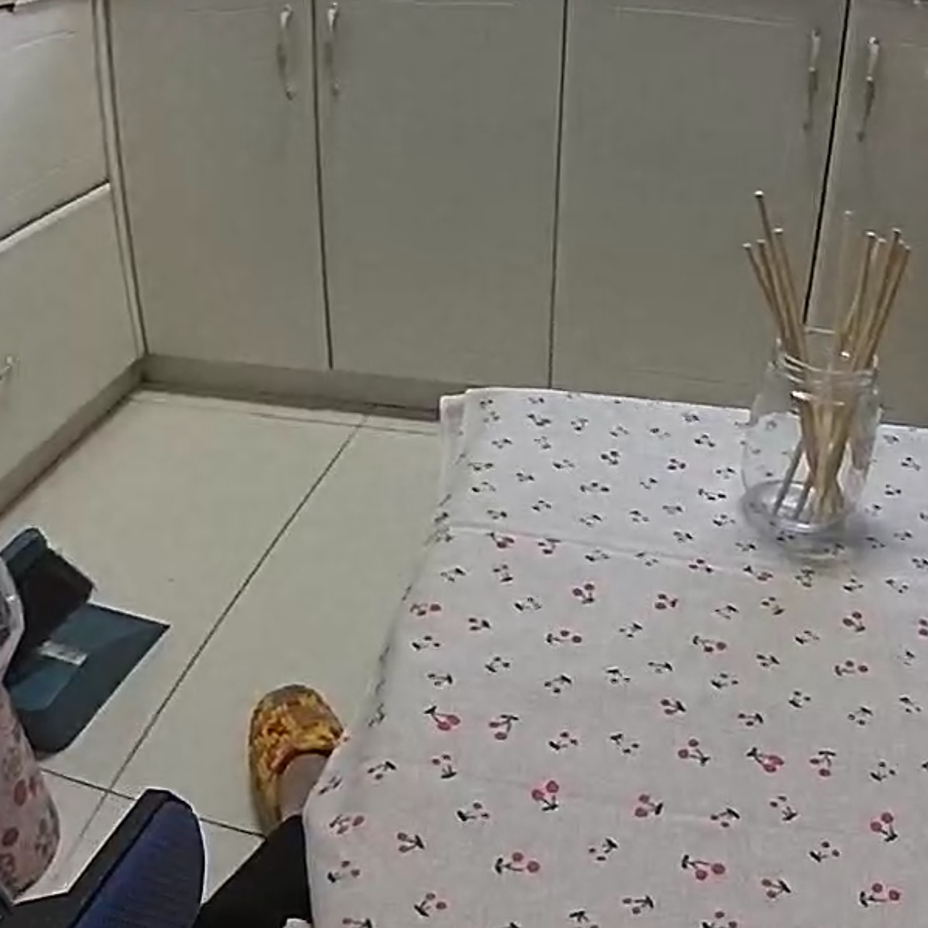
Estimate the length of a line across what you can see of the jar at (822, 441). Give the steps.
Actual size ≈ 8.4 cm
Opposite edges: (747, 426), (873, 452)
Apparent size = √((873 − 747)² + (452 − 426)²) = 129 px
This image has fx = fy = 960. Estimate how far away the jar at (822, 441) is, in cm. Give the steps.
Depth = focal length × actual size / apparent size = 960 × 8.4 / 129 = 62.5 cm
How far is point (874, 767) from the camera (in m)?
0.462
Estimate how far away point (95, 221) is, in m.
1.361
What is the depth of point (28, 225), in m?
1.205
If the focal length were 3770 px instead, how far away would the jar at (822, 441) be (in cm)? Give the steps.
Depth = focal length × actual size / apparent size = 3770 × 8.4 / 129 = 245.5 cm
